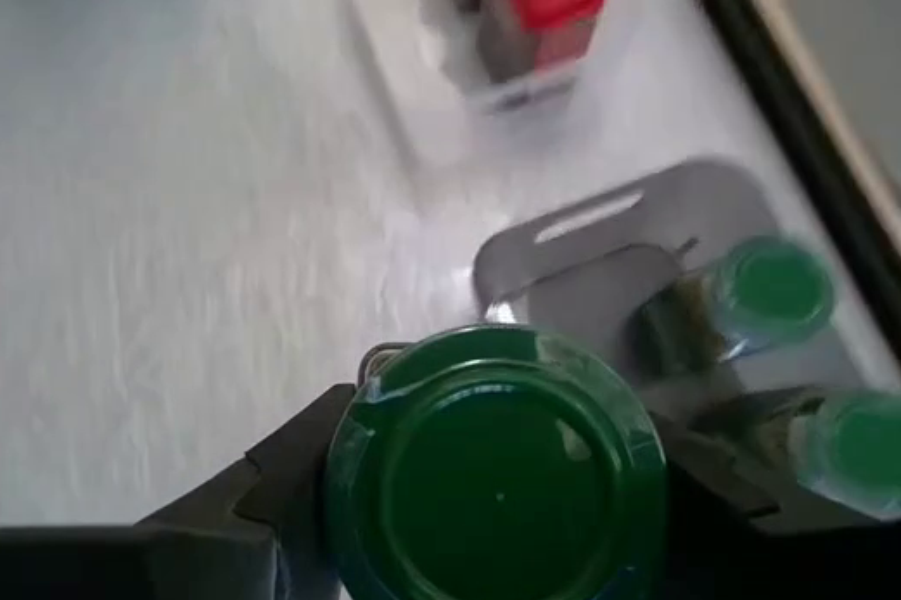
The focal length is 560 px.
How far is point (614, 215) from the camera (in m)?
0.28
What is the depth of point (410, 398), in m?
0.07
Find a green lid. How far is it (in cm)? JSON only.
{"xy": [777, 296], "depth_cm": 21.4}
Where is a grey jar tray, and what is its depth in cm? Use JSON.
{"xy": [573, 267], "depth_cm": 33.4}
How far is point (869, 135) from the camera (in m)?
0.35
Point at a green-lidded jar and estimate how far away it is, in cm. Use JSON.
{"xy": [497, 485], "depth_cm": 7.2}
